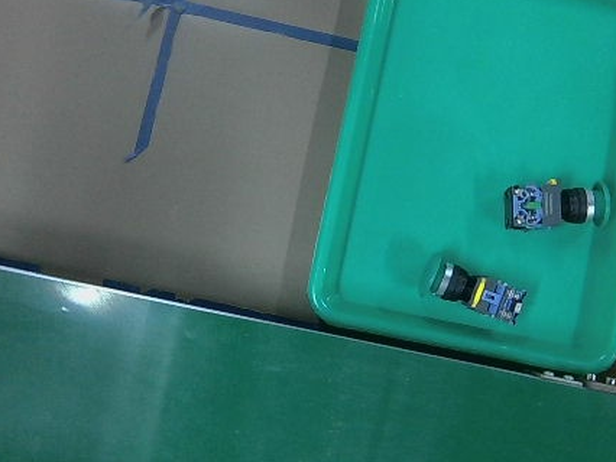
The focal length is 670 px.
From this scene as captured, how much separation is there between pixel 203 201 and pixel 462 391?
25.9 cm

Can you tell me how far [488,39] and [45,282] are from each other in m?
0.398

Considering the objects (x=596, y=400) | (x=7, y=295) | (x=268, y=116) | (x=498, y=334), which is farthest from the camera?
(x=268, y=116)

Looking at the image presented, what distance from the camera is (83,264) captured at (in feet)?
1.858

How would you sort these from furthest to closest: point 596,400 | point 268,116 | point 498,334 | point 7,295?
point 268,116
point 498,334
point 7,295
point 596,400

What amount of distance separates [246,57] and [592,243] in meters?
0.327

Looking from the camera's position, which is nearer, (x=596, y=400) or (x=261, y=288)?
(x=596, y=400)

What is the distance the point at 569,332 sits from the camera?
538 millimetres

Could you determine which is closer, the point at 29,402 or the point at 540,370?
the point at 29,402

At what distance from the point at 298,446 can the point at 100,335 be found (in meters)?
0.162

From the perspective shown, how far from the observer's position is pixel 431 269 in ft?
1.722

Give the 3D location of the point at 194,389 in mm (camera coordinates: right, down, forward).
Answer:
(-81, 113, 483)

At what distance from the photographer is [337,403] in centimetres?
47.4

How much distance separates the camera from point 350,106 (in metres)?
0.543

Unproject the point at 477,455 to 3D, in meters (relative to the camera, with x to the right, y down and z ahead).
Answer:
(0.121, 0.161, 0.466)

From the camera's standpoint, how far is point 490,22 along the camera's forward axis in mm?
565

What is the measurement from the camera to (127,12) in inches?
23.02

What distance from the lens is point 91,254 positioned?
567mm

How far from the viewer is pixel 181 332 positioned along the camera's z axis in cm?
48.7

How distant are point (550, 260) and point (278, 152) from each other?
24.3 centimetres

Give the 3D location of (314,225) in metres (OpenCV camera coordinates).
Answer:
(0.006, -0.004, 0.559)

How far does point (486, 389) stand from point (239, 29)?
1.162 feet
